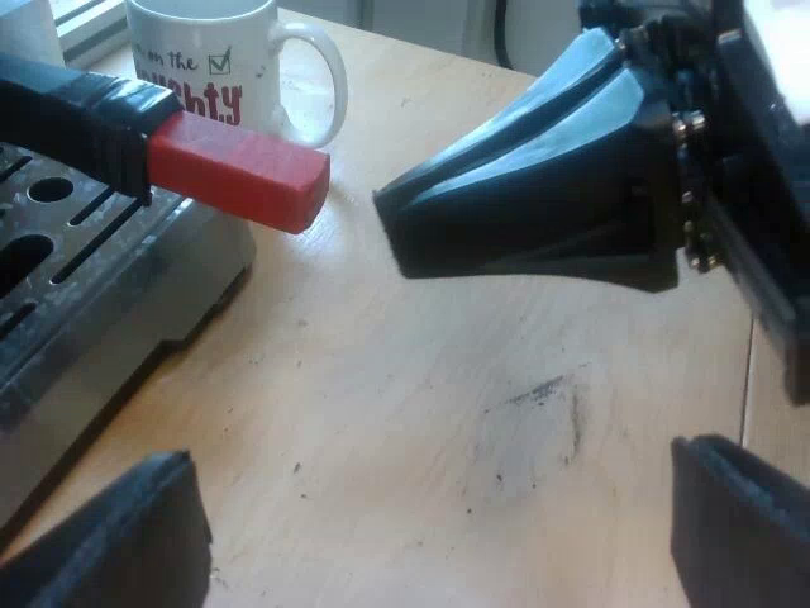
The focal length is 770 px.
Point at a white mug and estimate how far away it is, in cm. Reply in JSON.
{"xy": [241, 63], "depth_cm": 41.4}
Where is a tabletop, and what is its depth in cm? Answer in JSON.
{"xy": [418, 380], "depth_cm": 35.7}
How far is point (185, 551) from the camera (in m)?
0.110
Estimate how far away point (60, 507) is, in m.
0.294
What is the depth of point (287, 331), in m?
0.371
